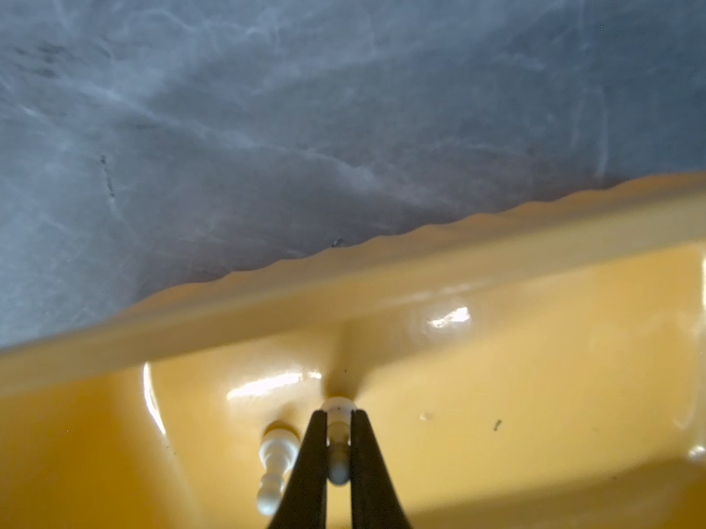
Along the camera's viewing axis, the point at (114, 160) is 9.1 centimetres out.
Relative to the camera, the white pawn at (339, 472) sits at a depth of 8.0 centimetres.
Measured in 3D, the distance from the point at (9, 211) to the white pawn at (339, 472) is 13.1 centimetres.
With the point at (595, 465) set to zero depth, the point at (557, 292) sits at -2.5 centimetres.
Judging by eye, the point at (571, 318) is 11.1 centimetres from the camera.
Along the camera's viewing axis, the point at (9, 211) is 9.4 centimetres out.
